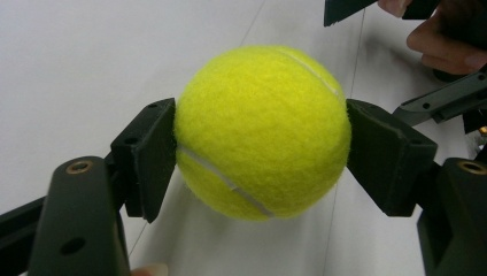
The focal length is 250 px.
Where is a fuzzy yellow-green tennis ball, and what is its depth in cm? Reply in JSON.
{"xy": [262, 124], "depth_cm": 7.7}
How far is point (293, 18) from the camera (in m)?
0.215
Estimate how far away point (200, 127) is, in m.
0.084
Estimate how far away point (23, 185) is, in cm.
10.7
